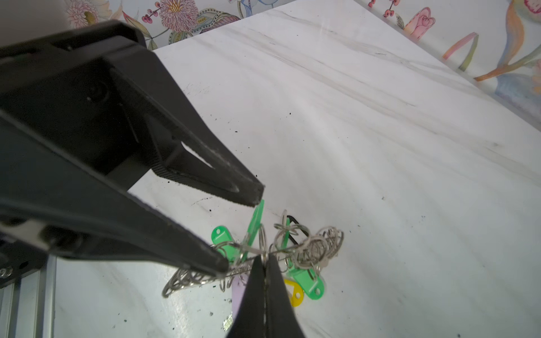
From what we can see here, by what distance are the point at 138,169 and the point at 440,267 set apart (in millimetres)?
321

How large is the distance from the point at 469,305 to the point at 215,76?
47.8 cm

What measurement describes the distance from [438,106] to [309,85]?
0.729ft

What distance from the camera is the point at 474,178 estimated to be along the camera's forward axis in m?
0.265

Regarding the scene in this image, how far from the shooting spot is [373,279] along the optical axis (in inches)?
8.61

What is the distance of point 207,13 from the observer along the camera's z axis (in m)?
0.487

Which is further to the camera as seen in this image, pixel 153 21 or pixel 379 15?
pixel 379 15

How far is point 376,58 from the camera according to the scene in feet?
1.267

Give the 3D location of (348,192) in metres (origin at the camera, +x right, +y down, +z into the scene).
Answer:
(0.119, 0.043, 0.266)

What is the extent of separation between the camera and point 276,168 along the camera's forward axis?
28.8 centimetres

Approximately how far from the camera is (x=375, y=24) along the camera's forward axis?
43.6cm

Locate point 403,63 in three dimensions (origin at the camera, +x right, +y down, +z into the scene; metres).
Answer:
(0.277, -0.178, 0.374)

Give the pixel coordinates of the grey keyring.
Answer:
(181, 279)

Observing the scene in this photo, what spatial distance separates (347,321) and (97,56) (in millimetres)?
285

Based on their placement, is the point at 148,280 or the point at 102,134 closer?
the point at 102,134

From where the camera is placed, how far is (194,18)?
482 mm

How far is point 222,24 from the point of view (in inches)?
20.47

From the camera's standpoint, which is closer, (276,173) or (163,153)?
(163,153)
